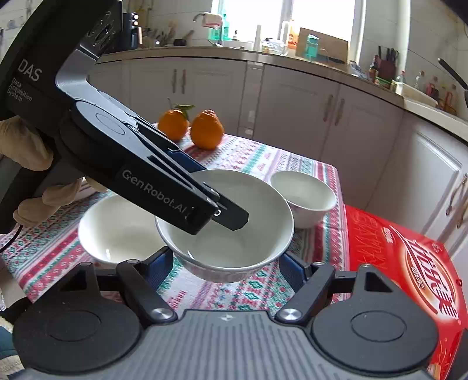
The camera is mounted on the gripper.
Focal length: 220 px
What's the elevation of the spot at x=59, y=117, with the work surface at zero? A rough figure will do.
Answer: It's 188 mm up.
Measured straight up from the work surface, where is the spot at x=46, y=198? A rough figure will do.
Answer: Its height is 134 mm.
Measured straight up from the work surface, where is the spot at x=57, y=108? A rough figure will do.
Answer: Its height is 192 mm.
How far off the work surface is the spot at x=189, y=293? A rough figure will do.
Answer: Its height is 0 mm.
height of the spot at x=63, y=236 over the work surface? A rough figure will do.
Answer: Its height is 0 mm.
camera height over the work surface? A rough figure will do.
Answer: The camera is at 208 mm.
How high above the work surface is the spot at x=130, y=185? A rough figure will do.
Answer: It's 160 mm up.
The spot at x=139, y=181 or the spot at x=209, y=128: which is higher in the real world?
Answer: The spot at x=139, y=181 is higher.
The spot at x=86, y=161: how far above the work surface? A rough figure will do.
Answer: It's 172 mm up.
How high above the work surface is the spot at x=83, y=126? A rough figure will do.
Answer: It's 185 mm up.
